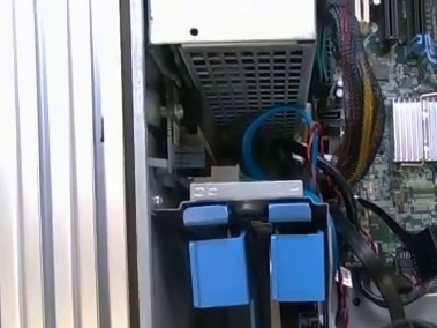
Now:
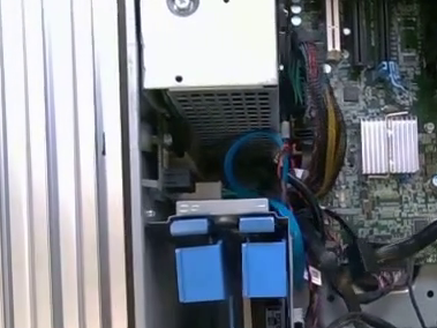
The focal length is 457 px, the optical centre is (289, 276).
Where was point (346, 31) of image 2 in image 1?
[376, 1]
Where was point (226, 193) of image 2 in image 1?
[245, 179]
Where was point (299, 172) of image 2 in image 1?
[327, 157]
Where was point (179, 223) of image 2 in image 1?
[193, 210]
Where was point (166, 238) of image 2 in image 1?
[177, 231]
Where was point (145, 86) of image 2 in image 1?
[153, 40]
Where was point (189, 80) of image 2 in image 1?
[206, 34]
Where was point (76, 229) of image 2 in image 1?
[71, 224]
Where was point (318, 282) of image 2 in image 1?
[349, 283]
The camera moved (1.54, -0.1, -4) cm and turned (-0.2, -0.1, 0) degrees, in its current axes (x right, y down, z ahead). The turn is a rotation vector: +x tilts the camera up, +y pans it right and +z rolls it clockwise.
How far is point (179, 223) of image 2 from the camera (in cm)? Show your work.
Same point in image 1: (193, 210)
Lens distortion: small
Corrected for the turn = (193, 210) rotated by (0.2, 0.1, 0) degrees = (194, 208)
Shift in x = 194 − 179 = 15 px
Pixels from centre = 194 − 289 = -95 px
Depth = (focal length × move right − pixels from centre × move ahead) / shift = (457 × 1.54 − (-95) × (-4)) / 15 = (703.78 − 380) / 15 = 323.78 / 15 = 21.6 cm
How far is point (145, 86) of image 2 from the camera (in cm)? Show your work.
Same point in image 1: (153, 40)
Lens distortion: small
Corrected for the turn = (153, 40) rotated by (0.2, 0.1, 0) degrees = (154, 38)
Shift in y = 38 − 86 = -48 px
Pixels from centre = 38 − 276 = -238 px
Depth = (focal length × move down − pixels from centre × move ahead) / shift = (457 × (-0.1) − (-238) × (-4)) / (-48) = (-45.7 − 952) / (-48) = -997.7 / (-48) = 20.8 cm
